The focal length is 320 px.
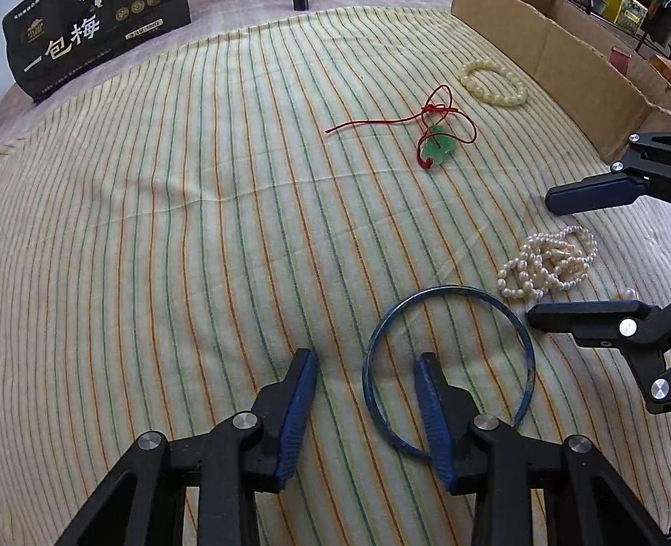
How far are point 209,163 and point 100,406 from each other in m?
0.127

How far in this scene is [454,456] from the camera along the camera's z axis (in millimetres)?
66

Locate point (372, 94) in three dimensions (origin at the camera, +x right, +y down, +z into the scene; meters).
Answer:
(0.020, -0.108, 0.175)

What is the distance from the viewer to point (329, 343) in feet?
0.382

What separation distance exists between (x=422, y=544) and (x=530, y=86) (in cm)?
30.2

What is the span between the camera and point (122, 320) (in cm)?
11.8

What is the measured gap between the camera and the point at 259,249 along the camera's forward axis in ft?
0.433

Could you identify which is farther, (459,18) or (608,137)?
(459,18)

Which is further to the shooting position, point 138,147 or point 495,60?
point 495,60

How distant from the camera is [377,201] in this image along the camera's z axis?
14.1cm

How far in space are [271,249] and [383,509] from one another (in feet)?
0.358

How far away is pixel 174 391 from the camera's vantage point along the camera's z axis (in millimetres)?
108

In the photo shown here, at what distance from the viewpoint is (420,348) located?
0.115 m

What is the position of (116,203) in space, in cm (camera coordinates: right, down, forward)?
(-11.9, -3.8, 14.4)

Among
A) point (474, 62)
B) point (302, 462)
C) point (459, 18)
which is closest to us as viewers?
point (302, 462)

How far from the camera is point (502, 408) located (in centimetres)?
10.4

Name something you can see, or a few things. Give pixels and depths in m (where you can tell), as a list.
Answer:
- soft striped bed (163, 220): 0.138 m
- blue bangle (449, 370)

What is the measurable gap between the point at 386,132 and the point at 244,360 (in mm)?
131
